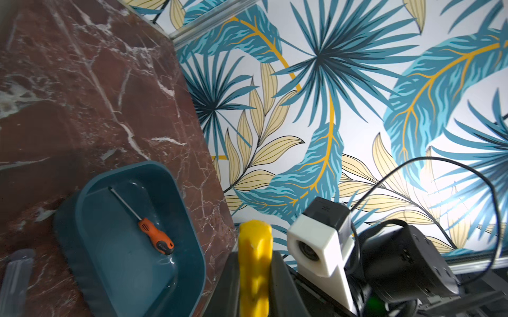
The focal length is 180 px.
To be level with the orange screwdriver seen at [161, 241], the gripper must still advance 16.1 cm.
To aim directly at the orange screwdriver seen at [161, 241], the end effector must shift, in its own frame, down.
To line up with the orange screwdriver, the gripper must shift left.
